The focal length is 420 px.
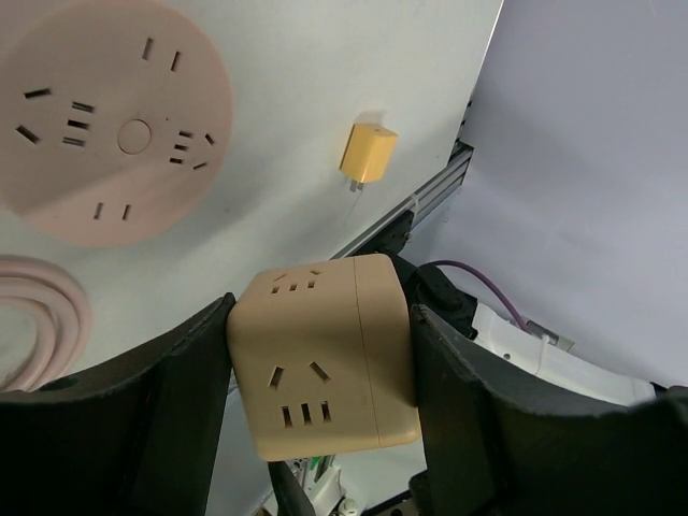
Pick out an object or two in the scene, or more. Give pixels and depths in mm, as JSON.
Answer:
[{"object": "round pink power strip", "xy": [113, 118], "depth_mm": 154}, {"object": "small yellow plug", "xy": [367, 154], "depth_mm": 348}, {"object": "beige cube socket adapter", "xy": [324, 361], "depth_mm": 128}]

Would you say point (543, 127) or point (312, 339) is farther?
point (543, 127)

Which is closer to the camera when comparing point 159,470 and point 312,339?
point 159,470

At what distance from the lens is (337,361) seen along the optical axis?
0.128 m

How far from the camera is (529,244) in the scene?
2.313 feet

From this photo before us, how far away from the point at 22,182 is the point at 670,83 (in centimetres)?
61.9

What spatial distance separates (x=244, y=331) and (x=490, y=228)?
68.1 centimetres

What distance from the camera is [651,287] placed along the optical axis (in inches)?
24.11

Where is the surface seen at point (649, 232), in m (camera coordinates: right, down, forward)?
(0.426, -0.039, 0.576)

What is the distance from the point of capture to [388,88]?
0.364m

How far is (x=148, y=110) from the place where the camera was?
0.164 metres

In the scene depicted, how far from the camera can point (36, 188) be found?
0.476 feet

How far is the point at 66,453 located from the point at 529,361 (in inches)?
17.53

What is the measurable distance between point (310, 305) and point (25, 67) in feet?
0.366

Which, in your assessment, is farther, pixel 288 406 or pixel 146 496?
pixel 288 406

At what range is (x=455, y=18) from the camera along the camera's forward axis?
1.301 feet

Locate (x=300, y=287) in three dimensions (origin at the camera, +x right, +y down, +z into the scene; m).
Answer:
(-0.014, 0.009, 0.141)

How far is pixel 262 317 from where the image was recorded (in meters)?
0.128
